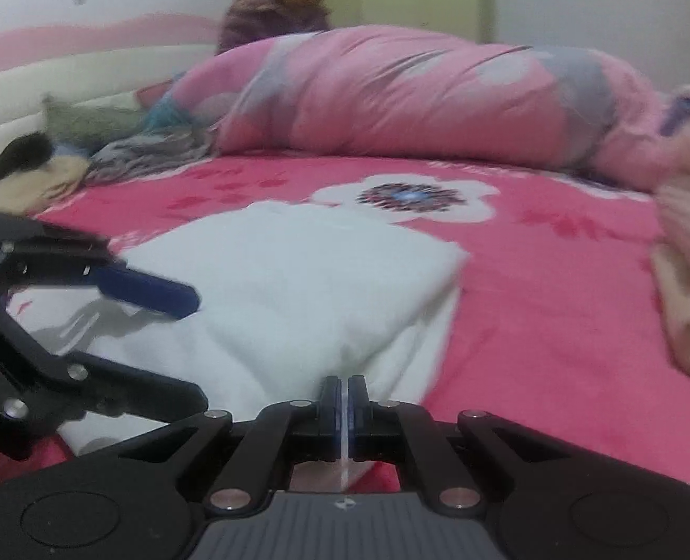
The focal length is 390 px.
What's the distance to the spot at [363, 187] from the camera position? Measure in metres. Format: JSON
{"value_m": 0.55}
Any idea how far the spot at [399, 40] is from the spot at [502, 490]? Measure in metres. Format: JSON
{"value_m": 0.82}
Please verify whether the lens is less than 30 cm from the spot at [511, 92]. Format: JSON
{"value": false}
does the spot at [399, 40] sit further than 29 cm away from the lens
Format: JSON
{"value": true}
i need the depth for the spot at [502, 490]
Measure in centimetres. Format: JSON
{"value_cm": 6}
